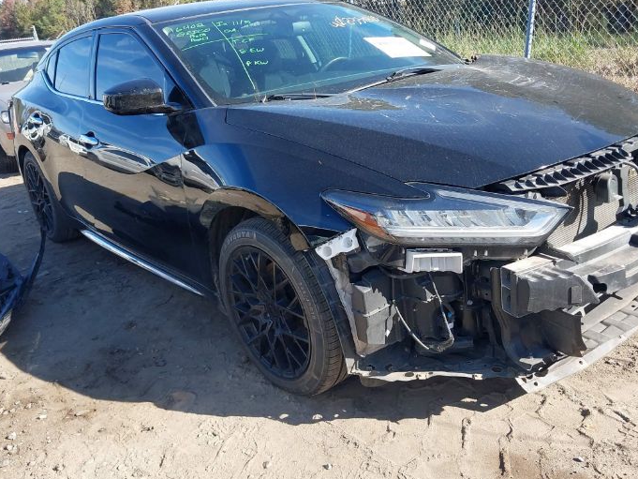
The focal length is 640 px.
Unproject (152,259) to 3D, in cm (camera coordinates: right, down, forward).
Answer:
(-99, 12, 381)

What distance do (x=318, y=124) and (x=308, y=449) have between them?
1366 millimetres

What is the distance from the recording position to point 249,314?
10.3ft

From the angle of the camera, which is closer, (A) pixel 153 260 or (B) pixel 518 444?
(B) pixel 518 444

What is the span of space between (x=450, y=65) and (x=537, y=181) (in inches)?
63.9

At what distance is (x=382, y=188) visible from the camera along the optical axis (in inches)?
93.5

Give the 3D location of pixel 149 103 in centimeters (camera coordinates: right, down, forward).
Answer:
(-84, -67, 316)

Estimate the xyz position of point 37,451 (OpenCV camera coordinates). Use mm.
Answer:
(-1276, 957, 2932)

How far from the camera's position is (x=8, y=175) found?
863 centimetres

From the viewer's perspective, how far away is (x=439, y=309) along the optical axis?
243 centimetres

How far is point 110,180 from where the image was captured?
3.84 metres

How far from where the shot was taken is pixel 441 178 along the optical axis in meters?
2.38

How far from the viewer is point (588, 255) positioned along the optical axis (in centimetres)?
245

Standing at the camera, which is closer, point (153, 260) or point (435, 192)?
point (435, 192)

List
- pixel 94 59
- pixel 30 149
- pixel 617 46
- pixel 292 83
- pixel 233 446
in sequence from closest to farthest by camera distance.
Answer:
1. pixel 233 446
2. pixel 292 83
3. pixel 94 59
4. pixel 30 149
5. pixel 617 46

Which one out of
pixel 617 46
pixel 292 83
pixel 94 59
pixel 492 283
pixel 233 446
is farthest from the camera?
pixel 617 46

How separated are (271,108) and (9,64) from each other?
7863mm

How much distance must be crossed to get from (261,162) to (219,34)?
1.22 metres

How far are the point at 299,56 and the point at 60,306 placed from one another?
2351 mm

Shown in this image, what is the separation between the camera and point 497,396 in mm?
2872

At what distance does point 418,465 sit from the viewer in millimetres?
2530

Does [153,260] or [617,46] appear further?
[617,46]

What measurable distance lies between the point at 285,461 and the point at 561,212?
1.48m
